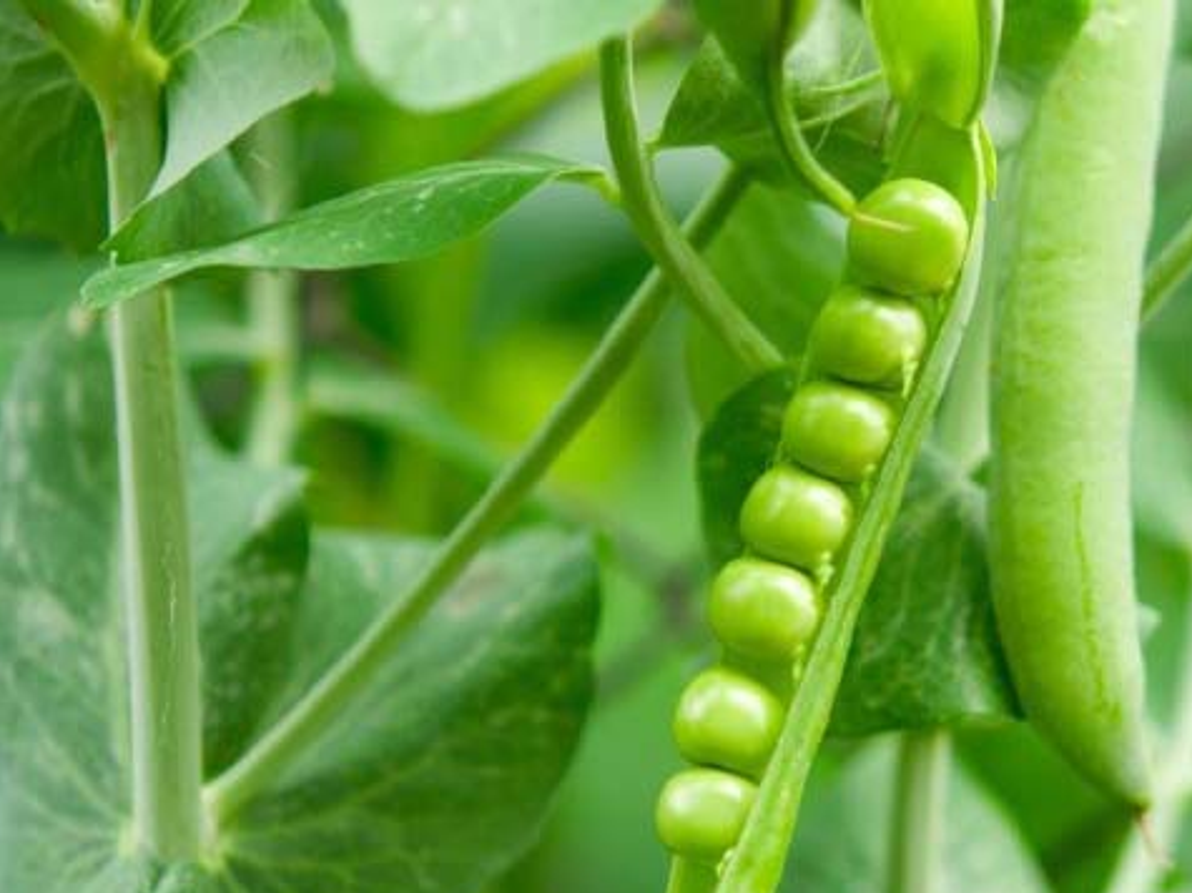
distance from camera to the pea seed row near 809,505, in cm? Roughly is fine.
25 centimeters

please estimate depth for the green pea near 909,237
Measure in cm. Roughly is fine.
26 centimeters

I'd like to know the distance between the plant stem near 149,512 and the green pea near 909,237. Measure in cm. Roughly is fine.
7 centimeters

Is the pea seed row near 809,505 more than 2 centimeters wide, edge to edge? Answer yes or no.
no

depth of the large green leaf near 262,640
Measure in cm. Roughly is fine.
33 centimeters

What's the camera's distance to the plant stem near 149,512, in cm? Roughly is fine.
29 centimeters

